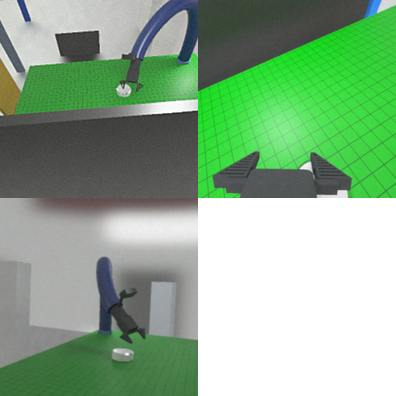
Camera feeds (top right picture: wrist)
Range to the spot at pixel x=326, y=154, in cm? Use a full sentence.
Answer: The range from the camera to the spot at pixel x=326, y=154 is 23.2 cm.
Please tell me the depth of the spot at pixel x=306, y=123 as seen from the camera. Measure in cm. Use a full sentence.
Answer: The spot at pixel x=306, y=123 appears at a camera distance of 26.9 cm.
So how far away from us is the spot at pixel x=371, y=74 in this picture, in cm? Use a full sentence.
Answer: From the lens, the spot at pixel x=371, y=74 is about 32.9 cm away.
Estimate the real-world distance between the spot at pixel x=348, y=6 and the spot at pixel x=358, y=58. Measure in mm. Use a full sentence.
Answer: Taking depth into account, the spot at pixel x=348, y=6 and the spot at pixel x=358, y=58 are 385 mm apart.
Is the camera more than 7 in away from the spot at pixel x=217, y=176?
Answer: nope
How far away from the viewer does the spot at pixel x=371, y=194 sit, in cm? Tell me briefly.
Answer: The spot at pixel x=371, y=194 sits 19.5 cm from the camera.
